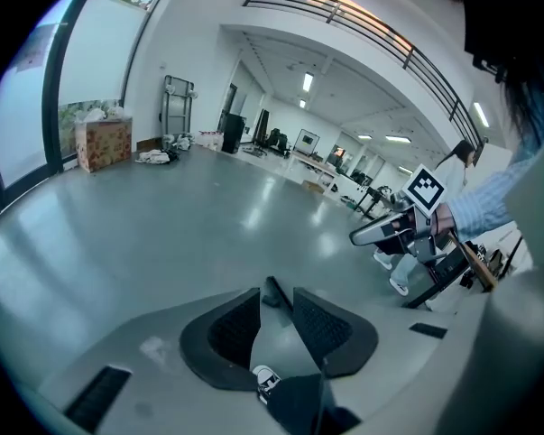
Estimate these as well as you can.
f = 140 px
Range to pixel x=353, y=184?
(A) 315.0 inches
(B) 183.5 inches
(B)
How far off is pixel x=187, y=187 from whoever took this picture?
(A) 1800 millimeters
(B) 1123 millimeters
(B)
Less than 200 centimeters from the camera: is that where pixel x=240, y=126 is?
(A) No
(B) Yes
(A)
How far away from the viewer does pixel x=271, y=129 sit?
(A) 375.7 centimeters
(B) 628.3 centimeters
(B)
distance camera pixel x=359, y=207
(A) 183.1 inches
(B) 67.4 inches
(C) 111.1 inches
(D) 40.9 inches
(C)
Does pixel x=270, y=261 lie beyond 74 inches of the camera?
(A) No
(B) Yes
(A)
